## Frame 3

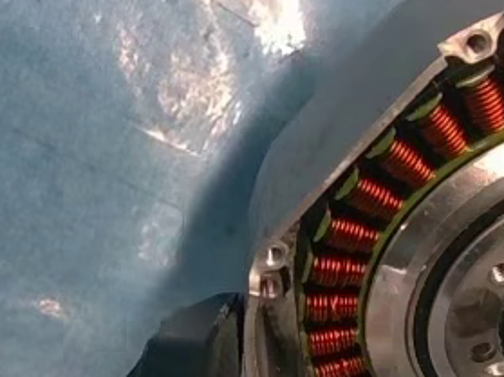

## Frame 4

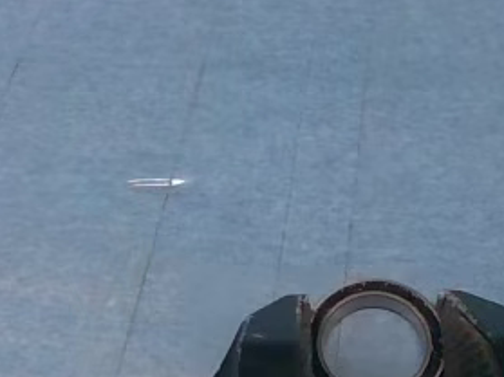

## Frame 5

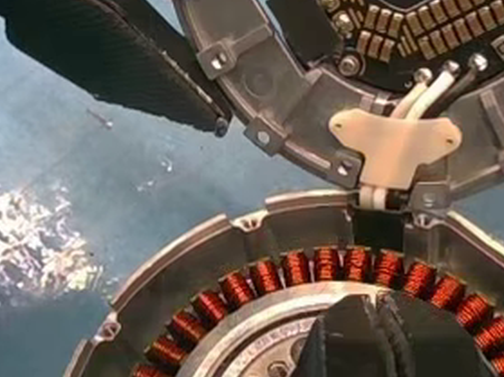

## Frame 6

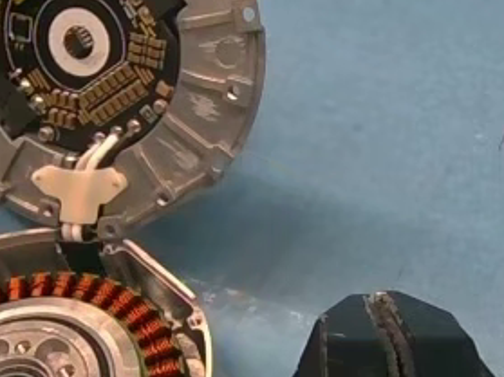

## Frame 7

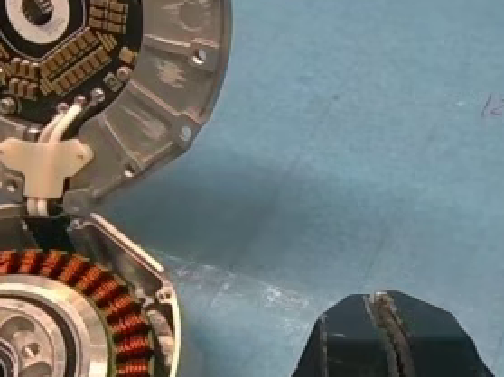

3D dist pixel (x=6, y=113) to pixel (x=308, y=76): 106 mm
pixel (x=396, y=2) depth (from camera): 264 mm
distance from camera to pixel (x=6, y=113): 176 mm
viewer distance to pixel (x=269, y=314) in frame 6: 194 mm
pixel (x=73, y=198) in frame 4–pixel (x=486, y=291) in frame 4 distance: 73 mm
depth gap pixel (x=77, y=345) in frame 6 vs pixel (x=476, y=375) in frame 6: 90 mm
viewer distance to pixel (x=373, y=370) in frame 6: 74 mm
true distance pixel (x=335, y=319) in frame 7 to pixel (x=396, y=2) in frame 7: 203 mm
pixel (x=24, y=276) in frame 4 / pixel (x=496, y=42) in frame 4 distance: 99 mm
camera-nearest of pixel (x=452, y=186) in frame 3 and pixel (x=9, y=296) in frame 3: Pixel (x=452, y=186) in frame 3
